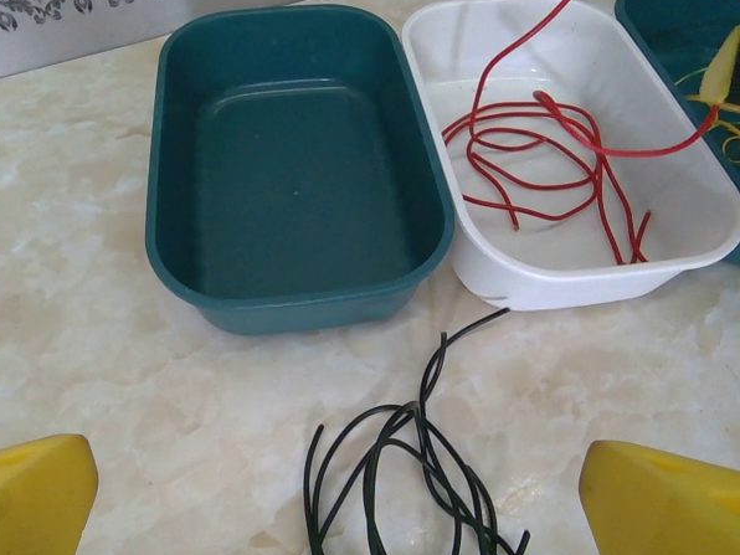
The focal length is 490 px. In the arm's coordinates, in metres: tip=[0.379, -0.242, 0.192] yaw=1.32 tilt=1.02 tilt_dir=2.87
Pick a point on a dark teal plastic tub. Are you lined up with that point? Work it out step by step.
Dark teal plastic tub: at (299, 209)
Spot straight below the gripper: (322, 540)
Gap right in the picture ≈ -0.021 m
Gap up in the picture ≈ 0.206 m
Picture right, in the arm's axes = (cos(yaw), sin(yaw)) = (cos(1.32), sin(1.32)) = (0.248, 0.969)
Picture up, in the arm's axes = (-sin(yaw), cos(yaw)) = (-0.969, 0.248)
Move = gap right * picture right + gap up * picture up = -0.021 * (0.248, 0.969) + 0.206 * (-0.969, 0.248) = (-0.205, 0.031) m
Target = tip + move = (0.379, -0.242) + (-0.205, 0.031) = (0.174, -0.211) m
Length of the move = sqrt((-0.205)^2 + 0.031^2) = 0.207 m
Lined up (within 0.02 m)? 0.207 >= 0.02, so no
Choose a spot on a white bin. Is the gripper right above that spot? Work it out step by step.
White bin: at (581, 60)
Spot straight below the gripper: (322, 540)
Gap right in the picture ≈ 0.195 m
Gap up in the picture ≈ 0.335 m
Picture right, in the arm's axes = (cos(yaw), sin(yaw)) = (cos(1.32), sin(1.32)) = (0.248, 0.969)
Picture up, in the arm's axes = (-sin(yaw), cos(yaw)) = (-0.969, 0.248)
Move = gap right * picture right + gap up * picture up = 0.195 * (0.248, 0.969) + 0.335 * (-0.969, 0.248) = (-0.276, 0.272) m
Target = tip + move = (0.379, -0.242) + (-0.276, 0.272) = (0.103, 0.030) m
Length of the move = sqrt((-0.276)^2 + 0.272^2) = 0.388 m
Lined up (within 0.02 m)? 0.388 >= 0.02, so no
